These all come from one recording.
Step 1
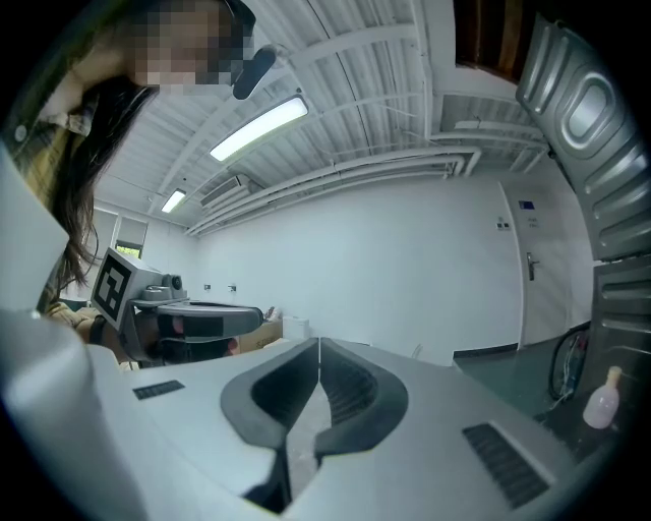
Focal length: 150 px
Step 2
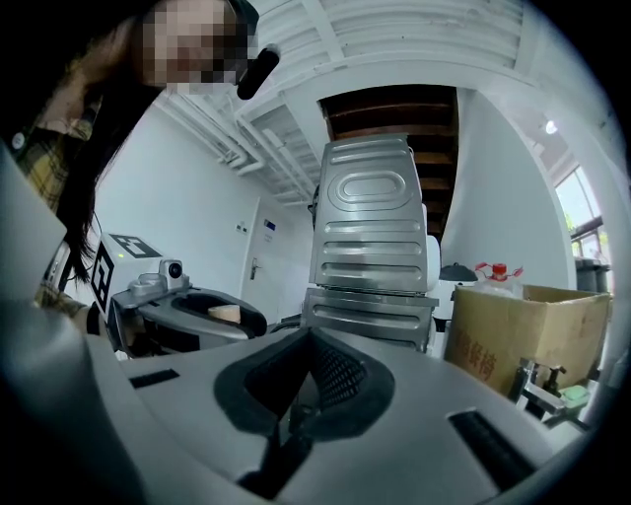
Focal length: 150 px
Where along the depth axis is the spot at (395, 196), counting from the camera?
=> Approx. 0.55 metres
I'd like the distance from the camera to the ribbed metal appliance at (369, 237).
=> Approx. 0.56 metres
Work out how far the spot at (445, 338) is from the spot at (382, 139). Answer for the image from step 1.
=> Approx. 2.40 metres
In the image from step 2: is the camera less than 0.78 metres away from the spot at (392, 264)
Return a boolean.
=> True
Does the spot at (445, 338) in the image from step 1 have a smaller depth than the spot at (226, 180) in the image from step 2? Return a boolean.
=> True
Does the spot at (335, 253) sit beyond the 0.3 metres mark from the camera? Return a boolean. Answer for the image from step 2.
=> True
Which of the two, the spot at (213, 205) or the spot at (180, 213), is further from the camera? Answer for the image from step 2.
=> The spot at (213, 205)
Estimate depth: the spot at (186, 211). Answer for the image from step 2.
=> Approx. 1.23 metres
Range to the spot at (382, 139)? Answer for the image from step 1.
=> Approx. 1.47 metres
